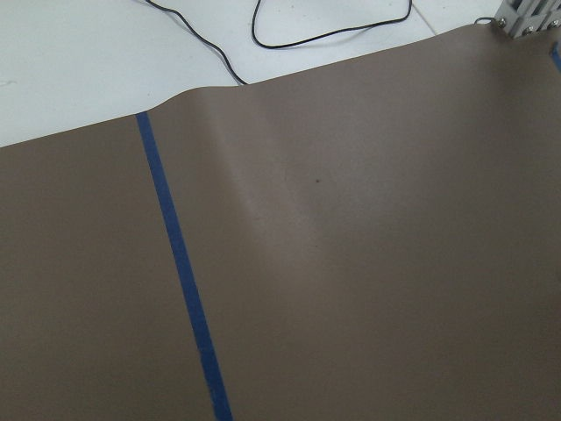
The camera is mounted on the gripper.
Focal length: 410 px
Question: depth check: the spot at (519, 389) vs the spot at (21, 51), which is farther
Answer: spot at (21, 51)

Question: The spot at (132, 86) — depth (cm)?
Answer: 50.8

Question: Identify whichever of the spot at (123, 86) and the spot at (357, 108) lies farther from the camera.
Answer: spot at (123, 86)

